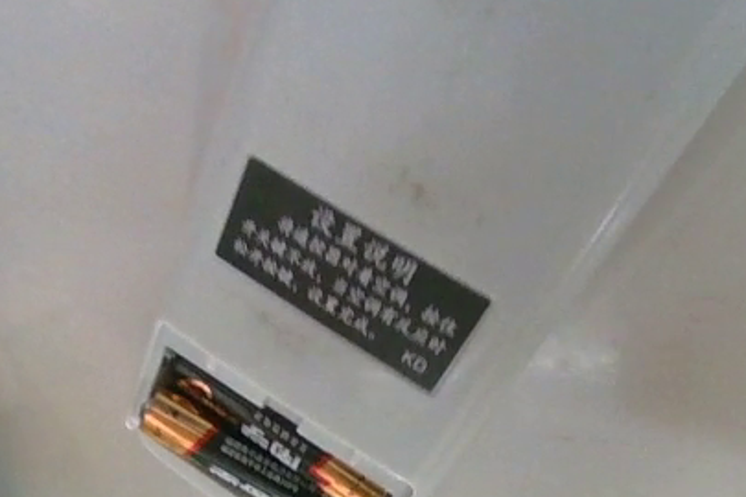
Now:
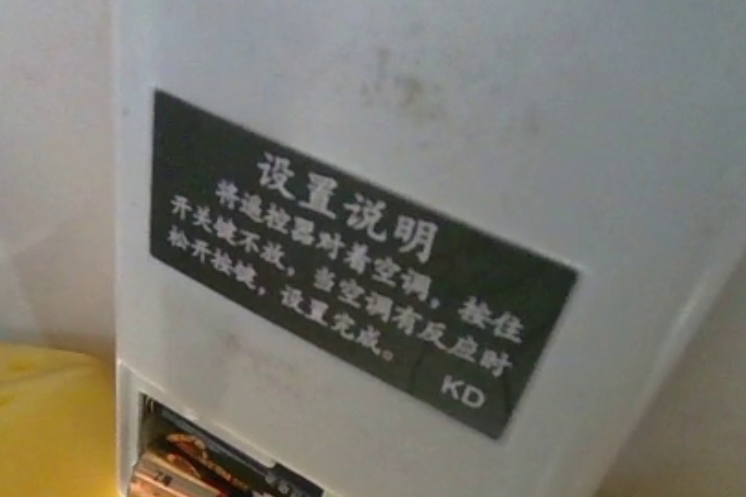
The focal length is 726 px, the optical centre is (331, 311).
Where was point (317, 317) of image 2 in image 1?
moved
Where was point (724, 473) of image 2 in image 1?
[683, 344]
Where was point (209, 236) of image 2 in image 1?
moved
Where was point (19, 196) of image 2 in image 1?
[103, 186]
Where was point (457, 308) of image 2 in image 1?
moved
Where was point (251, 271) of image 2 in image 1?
moved
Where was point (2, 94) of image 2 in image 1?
[102, 100]
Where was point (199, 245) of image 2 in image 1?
moved
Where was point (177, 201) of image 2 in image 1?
moved
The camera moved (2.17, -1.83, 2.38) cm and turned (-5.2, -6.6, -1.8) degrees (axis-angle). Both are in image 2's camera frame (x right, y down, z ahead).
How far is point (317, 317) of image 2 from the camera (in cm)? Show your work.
Same point in image 1: it moved, so can't triangulate
Depth ≈ 6.1 cm
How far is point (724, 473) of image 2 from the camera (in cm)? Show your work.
Same point in image 1: (683, 344)
Lens distortion: small
Without the rotation = (683, 344) rotated by (5.2, 6.6, 1.8) degrees = (792, 291)
Disparity in y = 291 - 473 = -182 px
Pixels from centre = 291 - 311 = -20 px
Depth = (focal length × move down - pixels from centre × move ahead) / disparity = (726 × (-1.83) - (-20) × 2.38) / (-182) = (-1328.58 - (-47.6)) / (-182) = -1280.98 / (-182) = 7.0 cm
